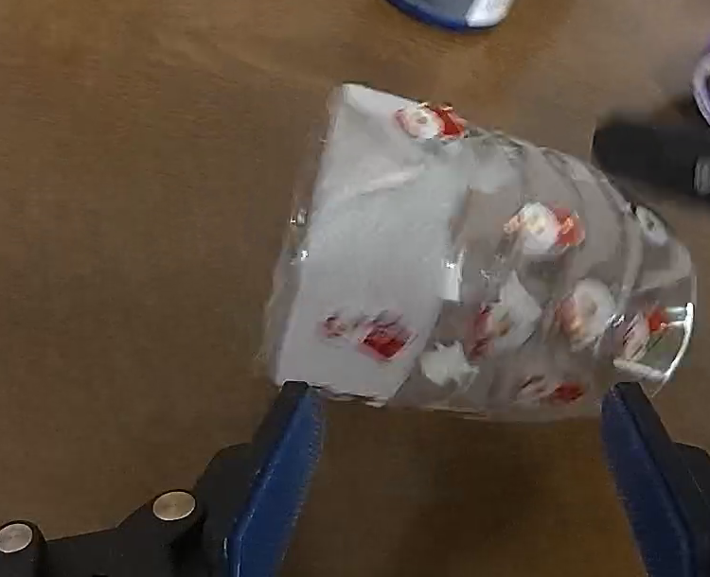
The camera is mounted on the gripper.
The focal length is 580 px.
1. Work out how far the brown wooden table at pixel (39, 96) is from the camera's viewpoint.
The distance from the camera to the brown wooden table at pixel (39, 96) is 16.8 cm.
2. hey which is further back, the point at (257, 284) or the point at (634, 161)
Seen from the camera, of the point at (257, 284) and the point at (634, 161) the further one is the point at (257, 284).
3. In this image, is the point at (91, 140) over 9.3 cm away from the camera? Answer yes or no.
Yes.
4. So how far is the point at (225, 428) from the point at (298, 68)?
As the crow flies, the point at (225, 428) to the point at (298, 68) is 12.7 cm.
